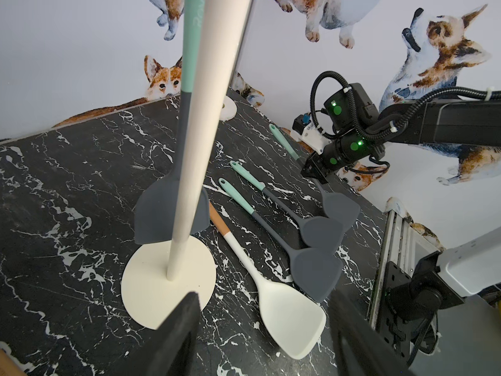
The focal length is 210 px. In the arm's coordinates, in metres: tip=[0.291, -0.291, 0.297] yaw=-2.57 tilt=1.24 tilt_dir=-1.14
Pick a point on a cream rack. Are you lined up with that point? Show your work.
Cream rack: pixel (196, 130)
Going straight down, the gripper lands at: (188, 361)
Gap right in the image ≈ -0.050 m (measured in the arm's xy plane; from this camera angle, the point appears right of the landing spot)
Gap up in the image ≈ 0.085 m
Image right, in the arm's axes = (cos(yaw), sin(yaw)) = (cos(-2.57), sin(-2.57)) = (-0.841, -0.541)
Image up, in the arm's axes = (-sin(yaw), cos(yaw)) = (0.541, -0.841)
Move = gap right * image right + gap up * image up = -0.050 * (-0.841, -0.541) + 0.085 * (0.541, -0.841) = (0.088, -0.044) m
Goal = tip + move = (0.291, -0.291) + (0.088, -0.044) = (0.379, -0.335) m
Length of the move = sqrt(0.088^2 + (-0.044)^2) = 0.098 m
Lined up (within 0.02 m)? 0.098 >= 0.02, so no
